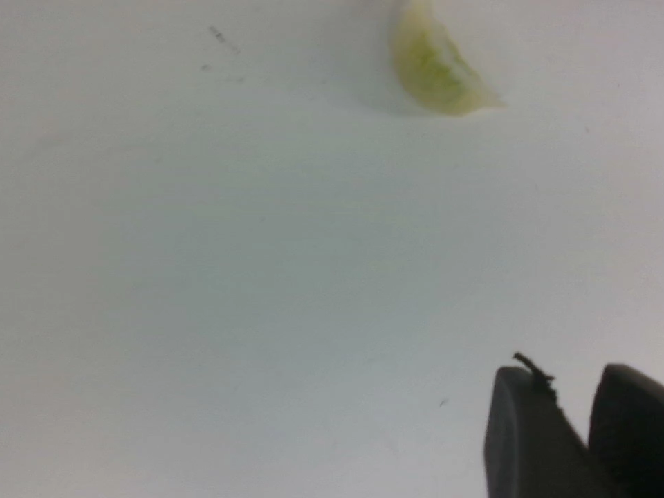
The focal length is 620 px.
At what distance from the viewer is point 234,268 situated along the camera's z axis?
26.5 centimetres

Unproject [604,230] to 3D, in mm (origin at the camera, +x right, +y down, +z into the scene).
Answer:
(123, -8, 286)

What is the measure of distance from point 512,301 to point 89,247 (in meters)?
0.18

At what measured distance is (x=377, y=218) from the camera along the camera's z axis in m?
0.27

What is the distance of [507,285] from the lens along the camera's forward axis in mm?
282

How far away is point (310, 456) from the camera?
10.91 inches

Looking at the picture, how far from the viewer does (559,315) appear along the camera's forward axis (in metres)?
0.29

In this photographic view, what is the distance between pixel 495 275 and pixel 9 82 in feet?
0.72

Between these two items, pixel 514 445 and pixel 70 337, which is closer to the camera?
pixel 514 445

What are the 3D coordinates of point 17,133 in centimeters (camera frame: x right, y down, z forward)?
(-12.5, -4.6, 24.9)

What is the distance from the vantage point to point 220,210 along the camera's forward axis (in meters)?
0.26

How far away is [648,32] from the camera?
0.28m

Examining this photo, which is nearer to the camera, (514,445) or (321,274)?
(514,445)

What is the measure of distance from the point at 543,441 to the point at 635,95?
239 millimetres

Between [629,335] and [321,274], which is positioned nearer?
[321,274]

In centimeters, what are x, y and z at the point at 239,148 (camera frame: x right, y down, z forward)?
(-3.9, -4.2, 26.1)

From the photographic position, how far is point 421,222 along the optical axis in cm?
27.4

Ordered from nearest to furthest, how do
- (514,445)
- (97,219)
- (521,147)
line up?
1. (514,445)
2. (97,219)
3. (521,147)

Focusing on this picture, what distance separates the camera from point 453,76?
269 mm

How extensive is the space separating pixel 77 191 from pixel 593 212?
0.22 metres

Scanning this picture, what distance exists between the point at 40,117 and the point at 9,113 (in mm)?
12

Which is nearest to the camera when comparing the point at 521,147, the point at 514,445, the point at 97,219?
the point at 514,445

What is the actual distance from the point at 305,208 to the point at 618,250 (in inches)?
5.69
